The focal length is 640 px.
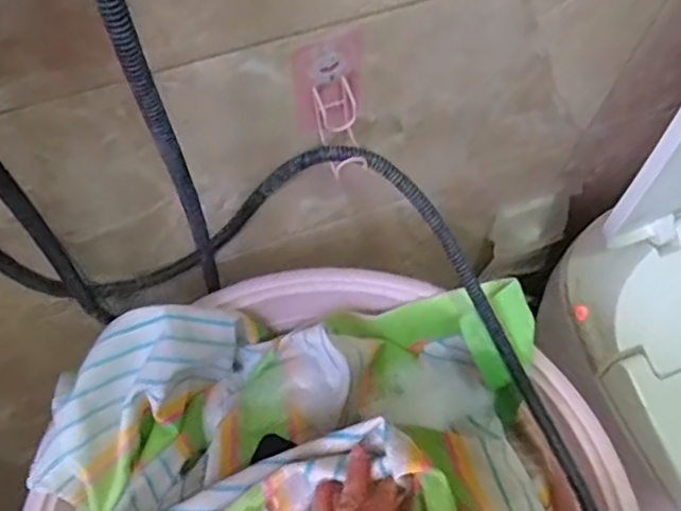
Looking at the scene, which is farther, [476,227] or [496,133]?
[476,227]

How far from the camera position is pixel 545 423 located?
581 millimetres

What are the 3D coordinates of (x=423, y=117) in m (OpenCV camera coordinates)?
(0.082, -0.136, 0.628)

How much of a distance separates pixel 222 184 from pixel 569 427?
0.397 metres

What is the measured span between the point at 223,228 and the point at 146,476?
24.7 cm

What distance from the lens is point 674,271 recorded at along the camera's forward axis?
2.782ft

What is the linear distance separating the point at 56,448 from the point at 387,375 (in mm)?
321

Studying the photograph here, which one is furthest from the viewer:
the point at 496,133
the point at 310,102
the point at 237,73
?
the point at 496,133

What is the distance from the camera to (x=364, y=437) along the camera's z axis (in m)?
0.493

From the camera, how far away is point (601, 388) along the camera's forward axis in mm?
848

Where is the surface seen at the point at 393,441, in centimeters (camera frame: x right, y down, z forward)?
(3.8, 13.6, 46.7)

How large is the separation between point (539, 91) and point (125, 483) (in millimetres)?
554

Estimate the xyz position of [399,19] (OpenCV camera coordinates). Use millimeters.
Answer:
(45, -182, 494)

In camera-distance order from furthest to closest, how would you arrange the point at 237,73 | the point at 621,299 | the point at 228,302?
the point at 621,299, the point at 228,302, the point at 237,73

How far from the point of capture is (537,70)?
61.6 cm

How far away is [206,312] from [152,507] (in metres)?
0.187

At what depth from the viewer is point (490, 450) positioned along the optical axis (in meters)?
0.606

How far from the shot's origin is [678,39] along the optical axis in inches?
26.82

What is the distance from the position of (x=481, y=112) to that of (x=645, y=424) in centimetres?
45.4

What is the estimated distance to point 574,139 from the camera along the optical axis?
791 millimetres

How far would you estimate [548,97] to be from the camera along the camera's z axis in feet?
2.202

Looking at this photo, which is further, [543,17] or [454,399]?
[454,399]

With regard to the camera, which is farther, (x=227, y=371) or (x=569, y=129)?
(x=569, y=129)
